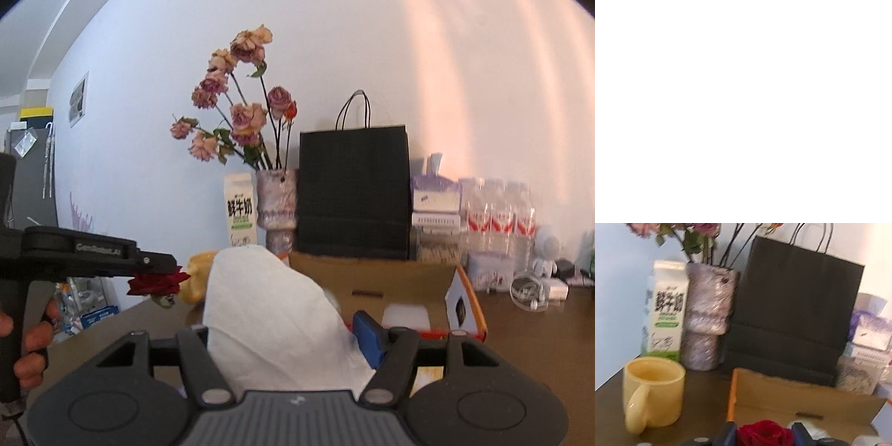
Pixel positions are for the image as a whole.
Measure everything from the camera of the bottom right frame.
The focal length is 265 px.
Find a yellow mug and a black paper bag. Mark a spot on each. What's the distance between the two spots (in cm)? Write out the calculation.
Yellow mug: at (654, 396), depth ≈ 34.6 cm
Black paper bag: at (792, 318), depth ≈ 57.3 cm
Gap in the image plane ≈ 25.8 cm
Depth gap = 57.3 − 34.6 = 22.7 cm
Total distance = √(gap in the image plane² + depth gap²) = √(25.8² + 22.7²) = 34.4 cm
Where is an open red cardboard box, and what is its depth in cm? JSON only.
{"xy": [802, 407], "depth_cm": 51.3}
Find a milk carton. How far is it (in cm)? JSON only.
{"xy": [666, 318], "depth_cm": 50.9}
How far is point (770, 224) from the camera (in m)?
0.455
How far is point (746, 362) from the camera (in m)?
0.603
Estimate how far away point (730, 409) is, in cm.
33.7
